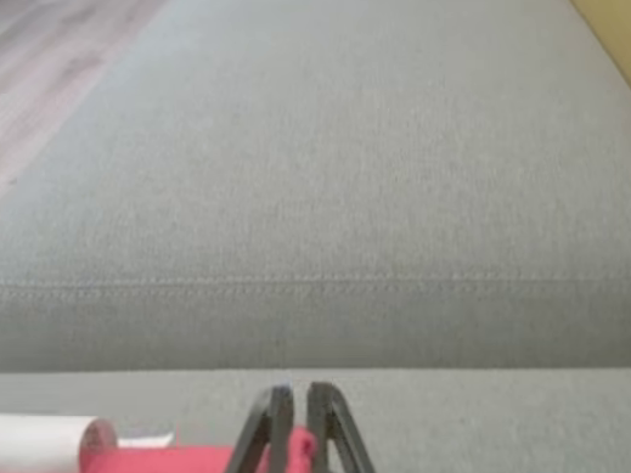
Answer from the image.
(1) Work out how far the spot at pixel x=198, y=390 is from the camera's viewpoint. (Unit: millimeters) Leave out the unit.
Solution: 285
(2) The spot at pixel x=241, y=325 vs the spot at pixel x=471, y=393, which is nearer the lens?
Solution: spot at pixel x=471, y=393
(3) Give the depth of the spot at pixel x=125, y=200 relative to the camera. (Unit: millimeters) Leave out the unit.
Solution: 442
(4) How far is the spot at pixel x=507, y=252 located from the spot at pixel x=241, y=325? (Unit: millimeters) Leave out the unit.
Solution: 173
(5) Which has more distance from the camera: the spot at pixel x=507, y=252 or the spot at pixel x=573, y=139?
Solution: spot at pixel x=573, y=139
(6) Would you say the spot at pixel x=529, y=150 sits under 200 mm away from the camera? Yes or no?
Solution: No
